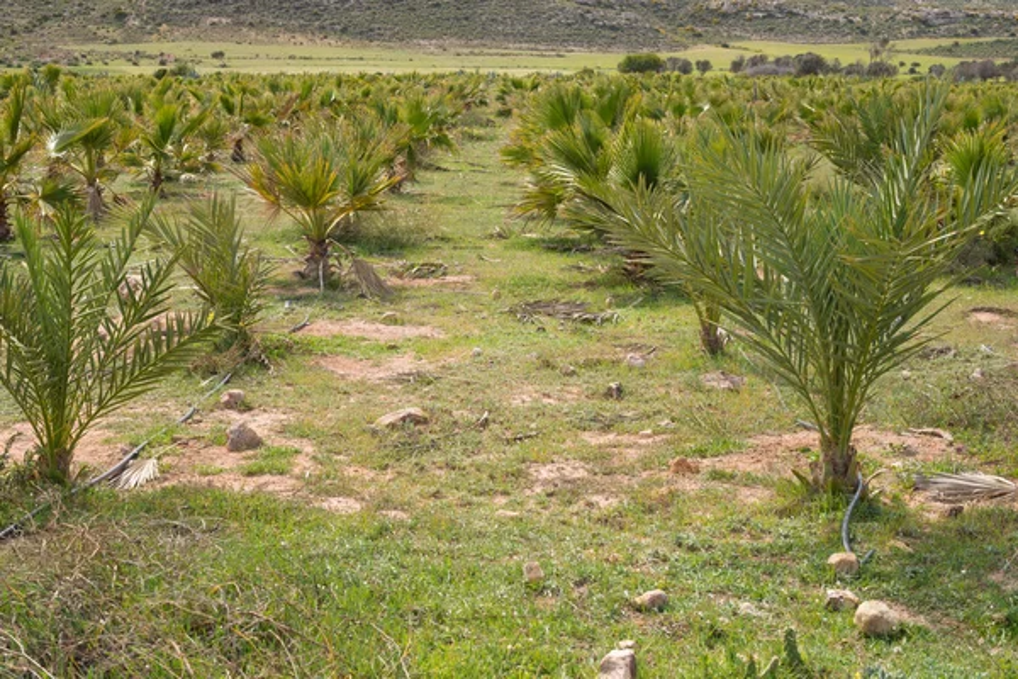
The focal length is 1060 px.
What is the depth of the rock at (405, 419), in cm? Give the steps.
Edges: (373, 422), (430, 417)
Physical span ≈ 35.1 cm
Span in the image = √((430 - 373)² + (422 - 417)²) = 57 px
Depth = focal length · physical span / span in the image = 1060 · 35.1 / 57 = 652.7 cm
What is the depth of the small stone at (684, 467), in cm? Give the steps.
Edges: (669, 465), (699, 469)
Physical span ≈ 16.9 cm
Span in the image = √((699 - 669)² + (469 - 465)²) = 30 px
Depth = focal length · physical span / span in the image = 1060 · 16.9 / 30 = 597.1 cm
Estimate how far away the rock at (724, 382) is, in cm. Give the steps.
Edges: (700, 377), (744, 384)
Physical span ≈ 31.8 cm
Span in the image = √((744 - 700)² + (384 - 377)²) = 45 px
Depth = focal length · physical span / span in the image = 1060 · 31.8 / 45 = 749.1 cm
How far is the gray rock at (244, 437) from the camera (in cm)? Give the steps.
Edges: (226, 441), (262, 441)
Physical span ≈ 21.4 cm
Span in the image = 262 - 226 = 36 px
Depth = focal length · physical span / span in the image = 1060 · 21.4 / 36 = 630.1 cm
